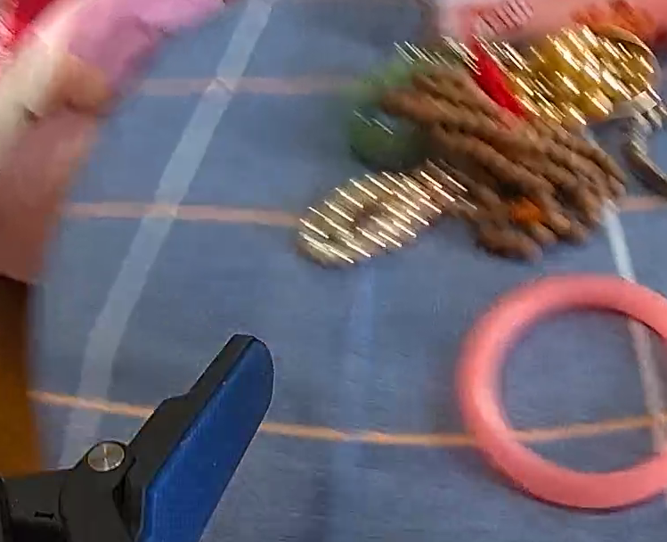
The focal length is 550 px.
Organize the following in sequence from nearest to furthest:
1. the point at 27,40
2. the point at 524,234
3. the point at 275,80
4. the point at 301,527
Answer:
the point at 301,527 < the point at 524,234 < the point at 275,80 < the point at 27,40

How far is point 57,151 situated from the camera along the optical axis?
2.068 feet

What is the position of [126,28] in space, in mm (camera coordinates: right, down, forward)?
(-243, -247, 534)

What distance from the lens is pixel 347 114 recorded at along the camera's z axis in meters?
0.238

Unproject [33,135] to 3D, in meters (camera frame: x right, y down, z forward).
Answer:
(-0.405, -0.152, 0.628)

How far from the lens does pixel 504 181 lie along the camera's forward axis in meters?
0.190

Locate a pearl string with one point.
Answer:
(376, 210)

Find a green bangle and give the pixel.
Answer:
[380,135]

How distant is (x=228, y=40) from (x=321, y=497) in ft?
0.857

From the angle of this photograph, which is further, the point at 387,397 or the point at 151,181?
the point at 151,181

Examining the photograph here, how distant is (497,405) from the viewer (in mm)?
153

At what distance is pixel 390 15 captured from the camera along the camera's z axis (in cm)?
30.3

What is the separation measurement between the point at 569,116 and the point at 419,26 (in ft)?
0.396

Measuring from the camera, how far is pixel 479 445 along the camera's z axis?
0.147 m

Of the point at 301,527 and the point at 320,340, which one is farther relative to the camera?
the point at 320,340

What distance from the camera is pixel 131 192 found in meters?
0.240

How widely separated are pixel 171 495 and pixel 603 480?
0.110m

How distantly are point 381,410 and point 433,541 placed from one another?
0.043 meters

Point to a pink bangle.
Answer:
[585,390]

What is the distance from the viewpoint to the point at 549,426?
5.76 inches
